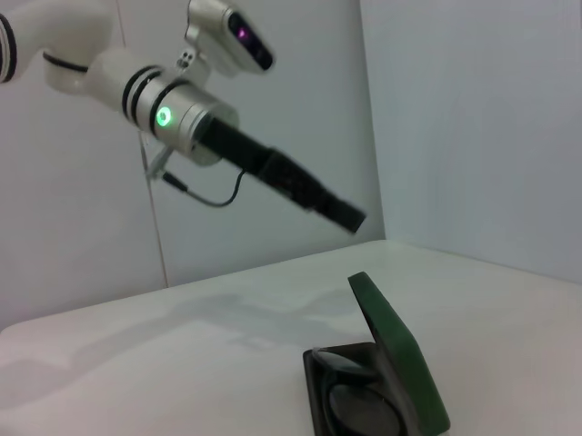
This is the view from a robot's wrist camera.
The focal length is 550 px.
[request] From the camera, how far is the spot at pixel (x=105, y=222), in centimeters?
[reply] ~75.7 cm
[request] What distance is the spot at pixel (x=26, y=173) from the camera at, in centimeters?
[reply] ~70.2 cm
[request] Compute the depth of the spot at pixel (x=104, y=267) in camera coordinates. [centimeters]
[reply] ~76.8 cm
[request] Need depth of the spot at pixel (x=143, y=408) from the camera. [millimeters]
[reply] ~459 mm
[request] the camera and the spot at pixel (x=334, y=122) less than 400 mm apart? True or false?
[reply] false
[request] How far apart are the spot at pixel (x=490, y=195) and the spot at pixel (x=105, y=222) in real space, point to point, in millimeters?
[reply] ~508 mm
